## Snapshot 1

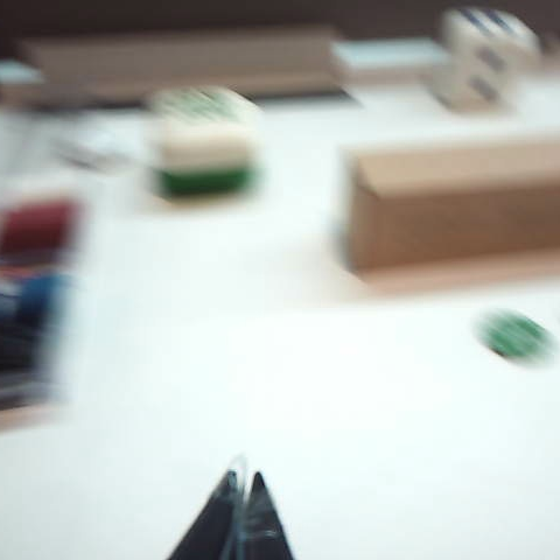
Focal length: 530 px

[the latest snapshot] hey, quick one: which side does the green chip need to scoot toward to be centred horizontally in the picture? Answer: Left.
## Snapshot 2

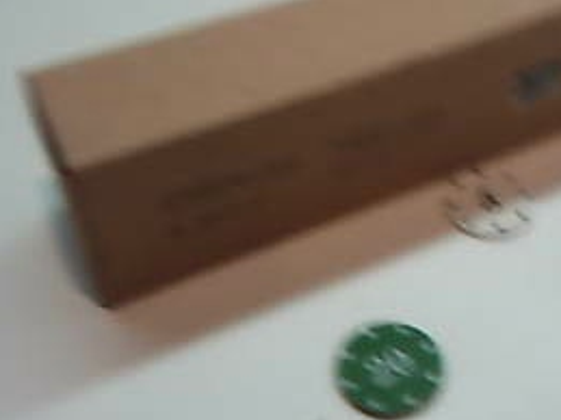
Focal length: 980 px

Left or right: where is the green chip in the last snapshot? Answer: Right.
